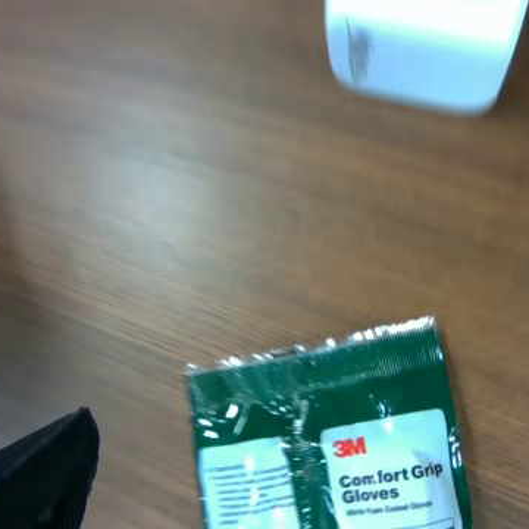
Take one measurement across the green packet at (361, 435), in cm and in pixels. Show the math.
Physical size: about 13.3 cm
Opposite edges: (197, 461), (455, 421)
Size in the image = sqrt((455 - 197)^2 + (461 - 421)^2) = 261 px
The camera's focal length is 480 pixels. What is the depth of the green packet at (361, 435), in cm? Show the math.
Depth = focal length * physical size / size in the image = 480 * 13.3 / 261 = 24.5 cm
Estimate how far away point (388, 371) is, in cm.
23.7
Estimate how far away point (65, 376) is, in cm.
27.5
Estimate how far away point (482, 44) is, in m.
0.208
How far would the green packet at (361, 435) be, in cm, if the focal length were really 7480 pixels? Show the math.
Depth = focal length * physical size / size in the image = 7480 * 13.3 / 261 = 381.2 cm
